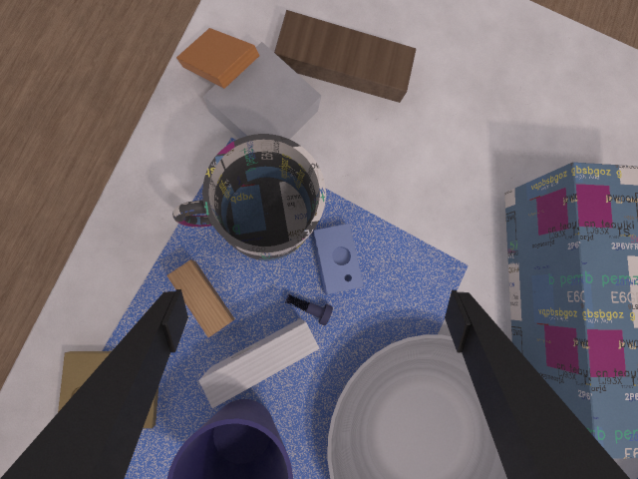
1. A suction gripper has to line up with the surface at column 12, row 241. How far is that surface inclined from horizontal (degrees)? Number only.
0
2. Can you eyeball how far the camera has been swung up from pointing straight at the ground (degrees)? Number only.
10
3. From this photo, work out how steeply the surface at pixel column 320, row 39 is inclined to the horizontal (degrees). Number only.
0
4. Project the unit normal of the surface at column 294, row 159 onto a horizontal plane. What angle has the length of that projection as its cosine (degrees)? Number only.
1
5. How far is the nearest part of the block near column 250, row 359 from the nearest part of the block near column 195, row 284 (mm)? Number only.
24
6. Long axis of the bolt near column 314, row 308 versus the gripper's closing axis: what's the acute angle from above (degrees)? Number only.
23
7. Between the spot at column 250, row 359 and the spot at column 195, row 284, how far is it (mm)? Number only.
82
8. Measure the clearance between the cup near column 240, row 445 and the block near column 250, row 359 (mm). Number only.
5
